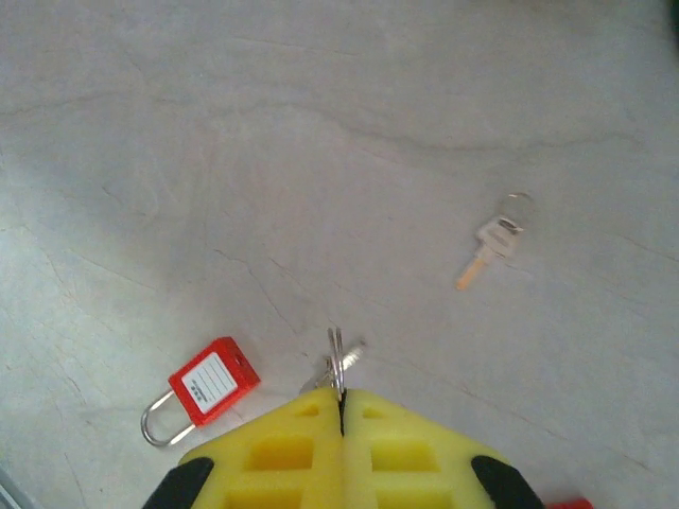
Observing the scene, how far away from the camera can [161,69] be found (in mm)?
326

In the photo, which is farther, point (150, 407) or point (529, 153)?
point (150, 407)

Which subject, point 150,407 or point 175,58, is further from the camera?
point 175,58

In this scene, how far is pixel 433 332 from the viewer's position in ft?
0.845

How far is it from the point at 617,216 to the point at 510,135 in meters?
0.079

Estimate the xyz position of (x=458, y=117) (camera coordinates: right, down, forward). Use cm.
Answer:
(8.1, -9.1, 27.1)

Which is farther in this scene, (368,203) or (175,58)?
(175,58)

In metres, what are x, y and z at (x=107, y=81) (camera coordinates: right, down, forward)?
(-0.185, -0.142, 0.336)

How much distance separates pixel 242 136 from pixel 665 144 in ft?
0.884

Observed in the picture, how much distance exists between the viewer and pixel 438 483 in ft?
0.189

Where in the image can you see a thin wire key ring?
(336,362)

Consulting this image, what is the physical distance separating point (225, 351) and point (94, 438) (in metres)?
0.130

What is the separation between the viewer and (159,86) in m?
0.324

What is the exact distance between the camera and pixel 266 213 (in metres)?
0.291

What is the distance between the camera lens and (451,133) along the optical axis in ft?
0.888

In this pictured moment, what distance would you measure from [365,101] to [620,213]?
0.173 meters

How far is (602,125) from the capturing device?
25.2 centimetres

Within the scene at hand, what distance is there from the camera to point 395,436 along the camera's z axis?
0.070 metres
